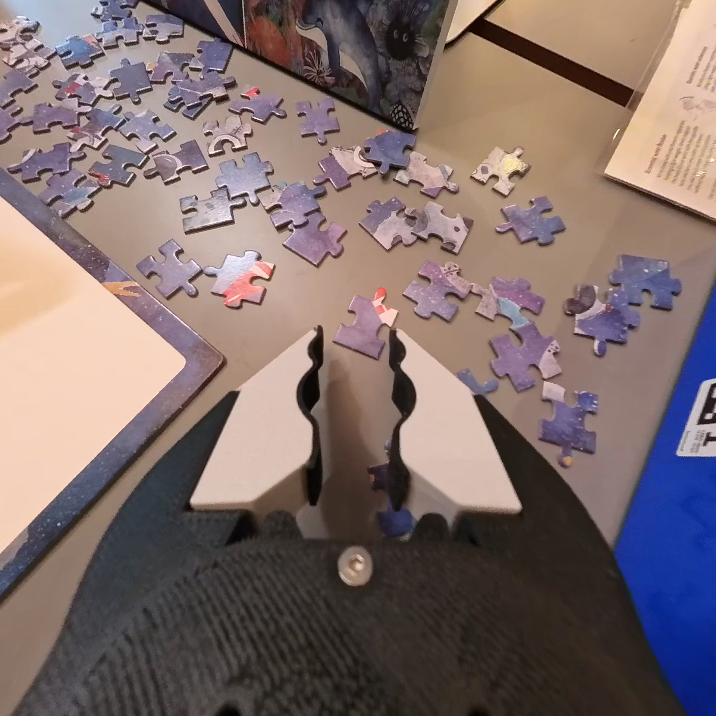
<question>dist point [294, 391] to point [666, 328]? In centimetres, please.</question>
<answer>Point [294, 391] and point [666, 328] are 20.7 centimetres apart.</answer>
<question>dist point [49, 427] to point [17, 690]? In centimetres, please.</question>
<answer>Point [49, 427] and point [17, 690] are 10.8 centimetres apart.</answer>
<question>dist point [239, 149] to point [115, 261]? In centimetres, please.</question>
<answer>Point [239, 149] and point [115, 261] are 11.1 centimetres apart.</answer>
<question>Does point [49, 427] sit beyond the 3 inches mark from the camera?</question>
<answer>Yes</answer>
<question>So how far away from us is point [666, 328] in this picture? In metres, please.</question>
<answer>The range from the camera to point [666, 328] is 0.167 metres.</answer>
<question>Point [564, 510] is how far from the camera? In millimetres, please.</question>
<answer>Relative to the camera, point [564, 510] sits at a depth of 62 millimetres.</answer>
